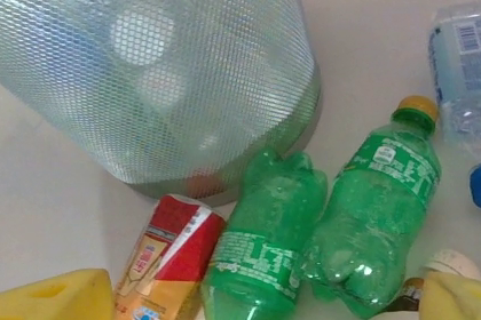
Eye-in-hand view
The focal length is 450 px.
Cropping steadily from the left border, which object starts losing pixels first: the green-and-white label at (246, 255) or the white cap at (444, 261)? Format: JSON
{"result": "the green-and-white label"}

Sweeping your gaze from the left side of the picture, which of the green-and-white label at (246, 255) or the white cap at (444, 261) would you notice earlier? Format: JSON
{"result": "the green-and-white label"}

